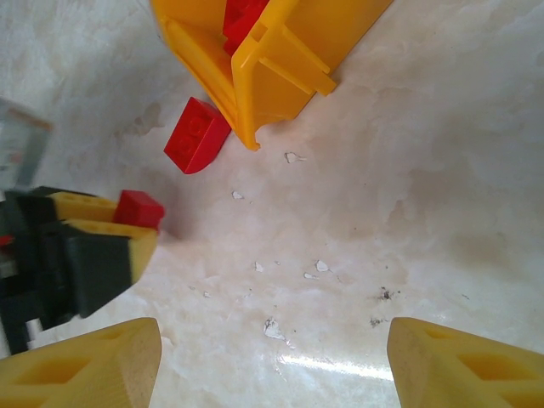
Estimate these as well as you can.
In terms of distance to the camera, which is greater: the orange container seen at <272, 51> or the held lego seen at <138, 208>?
Probably the held lego.
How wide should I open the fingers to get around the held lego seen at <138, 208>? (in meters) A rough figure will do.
It measures about 0.04m.
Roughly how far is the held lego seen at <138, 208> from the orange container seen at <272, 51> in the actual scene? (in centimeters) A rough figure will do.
roughly 15cm
